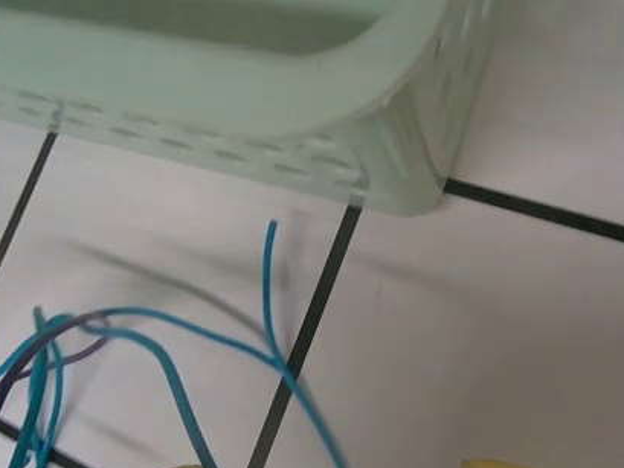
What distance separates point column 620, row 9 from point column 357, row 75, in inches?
4.3 inches
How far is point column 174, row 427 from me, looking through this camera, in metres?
0.150 metres
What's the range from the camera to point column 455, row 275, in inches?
5.5 inches
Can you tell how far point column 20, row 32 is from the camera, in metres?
0.083 metres
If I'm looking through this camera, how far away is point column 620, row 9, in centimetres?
14.4 centimetres
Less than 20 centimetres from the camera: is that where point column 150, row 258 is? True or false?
true
